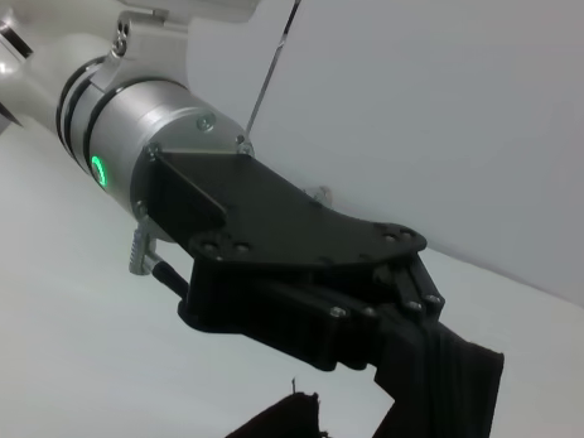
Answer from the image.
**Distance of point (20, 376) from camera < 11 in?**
No

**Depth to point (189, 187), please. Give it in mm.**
Looks like 238 mm.

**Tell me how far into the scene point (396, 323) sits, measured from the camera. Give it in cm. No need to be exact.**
Approximately 19 cm.

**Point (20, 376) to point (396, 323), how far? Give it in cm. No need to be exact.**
Straight line: 33 cm.

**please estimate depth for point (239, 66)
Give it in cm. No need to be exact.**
70 cm or so.

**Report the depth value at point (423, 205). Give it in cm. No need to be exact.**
Roughly 75 cm from the viewpoint.

